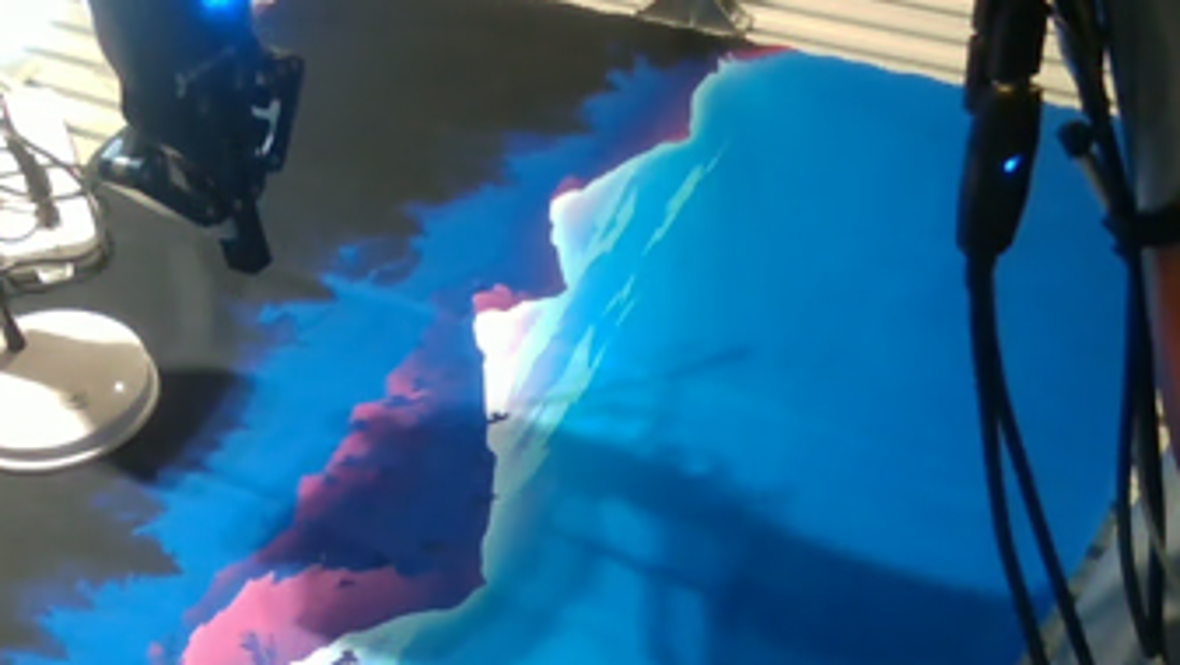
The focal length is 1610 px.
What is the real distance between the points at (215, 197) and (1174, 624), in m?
0.482
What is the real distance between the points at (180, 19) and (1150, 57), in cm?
40.9
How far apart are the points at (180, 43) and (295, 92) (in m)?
0.098
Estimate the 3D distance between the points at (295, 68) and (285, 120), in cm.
2.6
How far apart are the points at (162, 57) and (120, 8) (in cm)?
2.7
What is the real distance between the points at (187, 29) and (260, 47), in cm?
7.1
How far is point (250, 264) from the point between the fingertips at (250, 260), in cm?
1.5
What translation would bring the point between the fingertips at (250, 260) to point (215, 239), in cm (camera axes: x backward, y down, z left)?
2.2, -0.6, 1.5
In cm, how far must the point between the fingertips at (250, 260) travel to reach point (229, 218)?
3.6
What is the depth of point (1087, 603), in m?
0.702
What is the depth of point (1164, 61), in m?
0.490
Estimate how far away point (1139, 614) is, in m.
0.678
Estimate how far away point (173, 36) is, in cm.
71.7
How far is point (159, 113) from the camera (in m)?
0.746
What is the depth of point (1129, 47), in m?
0.503
